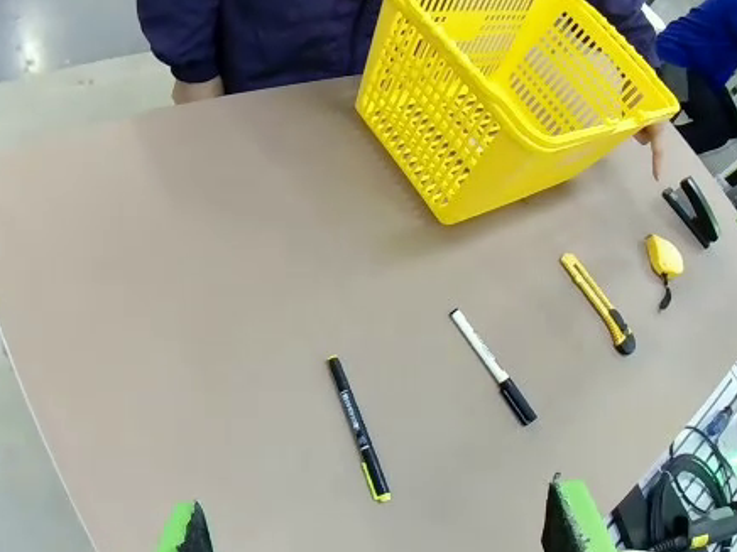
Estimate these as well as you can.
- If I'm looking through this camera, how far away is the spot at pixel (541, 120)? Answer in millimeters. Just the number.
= 839
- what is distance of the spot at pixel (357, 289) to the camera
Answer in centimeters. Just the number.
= 58.9
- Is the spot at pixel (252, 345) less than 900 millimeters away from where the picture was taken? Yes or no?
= Yes.
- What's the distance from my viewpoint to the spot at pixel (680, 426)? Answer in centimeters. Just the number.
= 68.3
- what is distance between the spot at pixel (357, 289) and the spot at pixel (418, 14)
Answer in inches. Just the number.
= 10.6
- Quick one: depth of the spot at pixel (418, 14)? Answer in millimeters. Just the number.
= 540
